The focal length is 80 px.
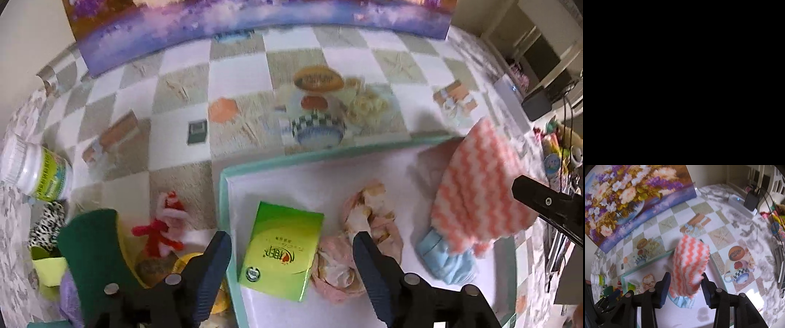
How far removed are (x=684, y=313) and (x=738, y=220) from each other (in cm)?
31.9

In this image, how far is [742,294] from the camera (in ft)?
0.197

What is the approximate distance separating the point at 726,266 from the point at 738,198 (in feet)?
0.825

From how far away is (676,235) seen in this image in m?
0.249

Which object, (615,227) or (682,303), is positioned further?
(615,227)

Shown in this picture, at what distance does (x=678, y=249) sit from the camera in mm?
159

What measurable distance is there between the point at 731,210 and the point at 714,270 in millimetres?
219

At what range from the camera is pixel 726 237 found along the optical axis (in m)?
0.214

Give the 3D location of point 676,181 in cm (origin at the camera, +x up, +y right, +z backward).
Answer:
(24.2, -3.2, -23.6)

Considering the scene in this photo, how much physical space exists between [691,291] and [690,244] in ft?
0.268

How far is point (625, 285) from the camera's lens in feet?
0.678

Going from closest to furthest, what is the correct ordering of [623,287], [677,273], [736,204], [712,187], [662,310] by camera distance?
[677,273]
[662,310]
[623,287]
[736,204]
[712,187]

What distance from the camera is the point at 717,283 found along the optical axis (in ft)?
0.565

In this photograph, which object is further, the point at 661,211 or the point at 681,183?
the point at 661,211

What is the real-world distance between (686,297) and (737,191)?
1.578 feet

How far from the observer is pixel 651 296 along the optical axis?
0.209ft

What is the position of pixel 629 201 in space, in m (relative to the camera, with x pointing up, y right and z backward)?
(0.177, -0.210, -0.232)

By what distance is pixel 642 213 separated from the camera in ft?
0.944

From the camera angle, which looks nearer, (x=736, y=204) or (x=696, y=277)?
(x=696, y=277)

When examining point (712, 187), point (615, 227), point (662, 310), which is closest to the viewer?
point (662, 310)

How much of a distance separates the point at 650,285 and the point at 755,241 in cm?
32.8

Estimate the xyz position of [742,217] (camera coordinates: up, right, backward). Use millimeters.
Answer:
(103, 198, -225)

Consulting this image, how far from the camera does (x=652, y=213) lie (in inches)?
11.96
